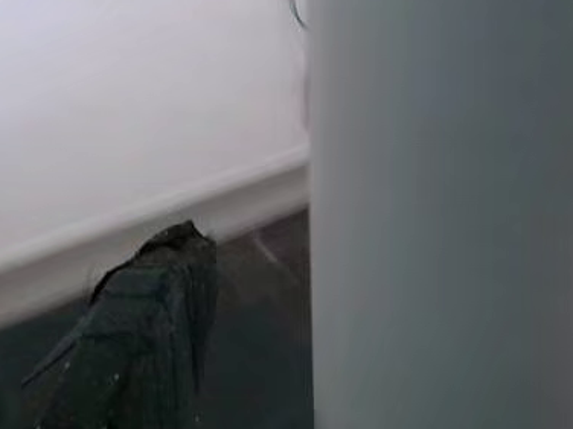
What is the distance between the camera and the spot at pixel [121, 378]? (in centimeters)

6.6 cm.

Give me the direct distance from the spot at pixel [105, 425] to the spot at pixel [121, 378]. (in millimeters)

5 mm.

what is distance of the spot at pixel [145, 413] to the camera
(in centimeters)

7.0 cm.

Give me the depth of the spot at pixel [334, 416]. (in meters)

0.066 m.

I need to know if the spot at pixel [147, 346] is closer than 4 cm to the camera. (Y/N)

N.

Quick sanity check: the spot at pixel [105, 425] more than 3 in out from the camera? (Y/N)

N.

